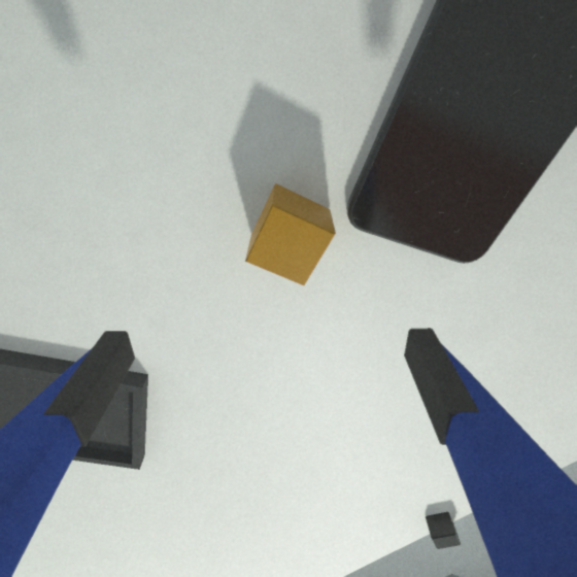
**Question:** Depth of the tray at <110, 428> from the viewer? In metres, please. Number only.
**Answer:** 0.276

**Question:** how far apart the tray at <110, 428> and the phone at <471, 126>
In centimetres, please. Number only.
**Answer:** 30.3

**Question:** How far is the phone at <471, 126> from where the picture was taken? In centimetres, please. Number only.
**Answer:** 15.3

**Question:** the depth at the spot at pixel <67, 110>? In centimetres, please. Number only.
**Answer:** 15.9

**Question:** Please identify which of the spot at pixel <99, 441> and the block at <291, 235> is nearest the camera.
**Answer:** block at <291, 235>

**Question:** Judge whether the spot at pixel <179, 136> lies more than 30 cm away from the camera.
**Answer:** No

